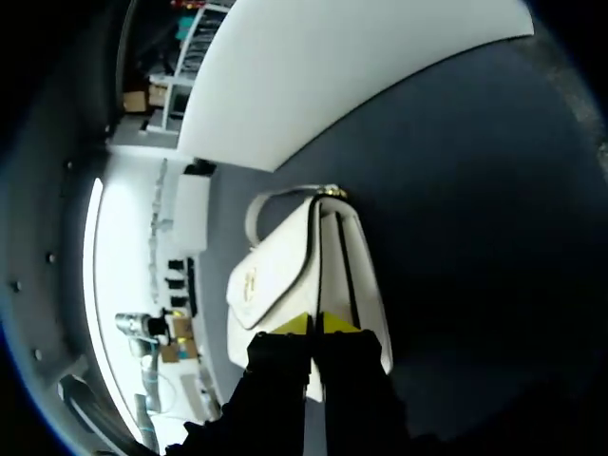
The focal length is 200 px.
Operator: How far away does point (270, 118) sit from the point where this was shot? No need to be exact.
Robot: approx. 18 cm
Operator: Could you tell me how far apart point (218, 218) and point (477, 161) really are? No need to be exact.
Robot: approx. 62 cm
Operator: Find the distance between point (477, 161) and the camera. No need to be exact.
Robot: approx. 9 cm
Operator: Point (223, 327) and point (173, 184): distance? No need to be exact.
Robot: approx. 307 cm
